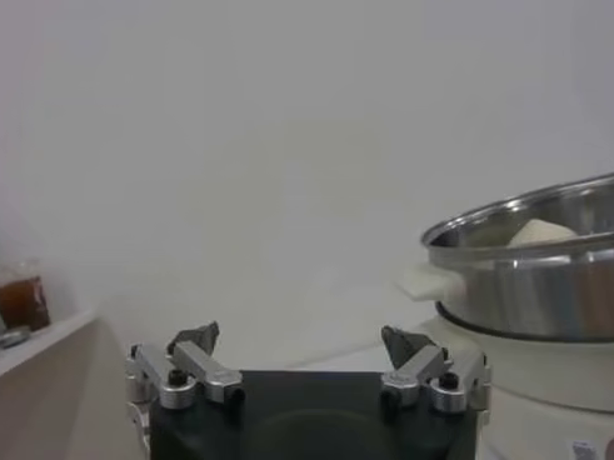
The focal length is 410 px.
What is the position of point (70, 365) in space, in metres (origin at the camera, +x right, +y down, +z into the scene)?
(-0.458, 0.263, 0.767)

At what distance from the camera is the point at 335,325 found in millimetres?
761

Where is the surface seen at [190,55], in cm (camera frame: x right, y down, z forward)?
(-20.2, -30.1, 70.0)

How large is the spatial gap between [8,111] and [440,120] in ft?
2.520

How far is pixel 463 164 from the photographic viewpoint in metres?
0.715

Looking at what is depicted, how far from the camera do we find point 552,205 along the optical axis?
49.9 cm

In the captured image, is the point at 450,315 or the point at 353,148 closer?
the point at 450,315

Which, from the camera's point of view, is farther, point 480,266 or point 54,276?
point 54,276

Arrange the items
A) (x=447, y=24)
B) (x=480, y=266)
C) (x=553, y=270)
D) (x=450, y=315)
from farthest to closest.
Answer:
(x=447, y=24) → (x=450, y=315) → (x=480, y=266) → (x=553, y=270)

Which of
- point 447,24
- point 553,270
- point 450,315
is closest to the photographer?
point 553,270

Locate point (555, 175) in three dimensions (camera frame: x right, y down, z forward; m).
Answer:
(0.416, -0.091, 0.708)

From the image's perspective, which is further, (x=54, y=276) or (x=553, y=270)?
(x=54, y=276)

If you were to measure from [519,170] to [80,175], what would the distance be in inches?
30.34

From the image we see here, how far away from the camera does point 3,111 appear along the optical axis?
71.3cm

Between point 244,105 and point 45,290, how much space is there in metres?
0.508

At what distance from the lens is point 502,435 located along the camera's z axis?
0.380 metres

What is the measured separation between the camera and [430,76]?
2.289ft

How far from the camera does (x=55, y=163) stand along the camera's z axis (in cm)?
72.3

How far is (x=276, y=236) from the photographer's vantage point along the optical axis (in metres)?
0.739

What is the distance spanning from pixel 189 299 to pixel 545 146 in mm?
674

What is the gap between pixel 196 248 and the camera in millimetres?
742

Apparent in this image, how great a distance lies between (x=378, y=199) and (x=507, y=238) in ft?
0.849

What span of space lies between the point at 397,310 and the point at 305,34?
507 millimetres
